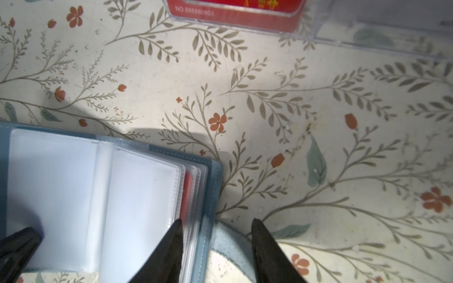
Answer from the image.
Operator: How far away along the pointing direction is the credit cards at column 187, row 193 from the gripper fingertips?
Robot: The credit cards at column 187, row 193 is 0.014 metres ahead.
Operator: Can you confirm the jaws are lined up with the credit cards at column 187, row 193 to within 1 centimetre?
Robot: No.
